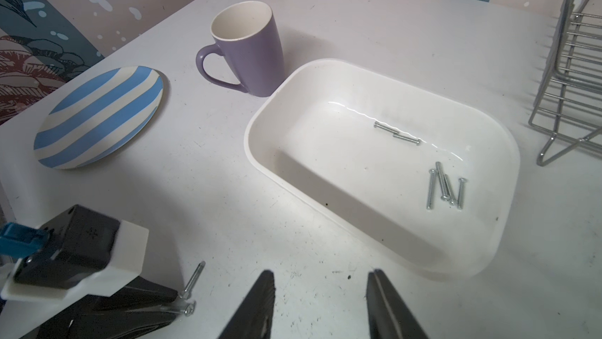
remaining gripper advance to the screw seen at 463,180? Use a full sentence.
Moving straight along its axis, the tool tip reaches the level of the screw seen at 463,180 after 15.4 cm.
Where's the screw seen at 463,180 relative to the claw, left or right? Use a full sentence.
Horizontally, the screw seen at 463,180 is offset from the gripper to the right.
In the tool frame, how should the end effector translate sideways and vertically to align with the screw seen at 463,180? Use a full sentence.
In the gripper frame, pointing the fingers straight at the screw seen at 463,180 calls for a shift of 15.5 cm right and 5.9 cm down.
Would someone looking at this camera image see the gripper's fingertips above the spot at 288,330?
Yes.
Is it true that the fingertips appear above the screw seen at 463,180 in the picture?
No.
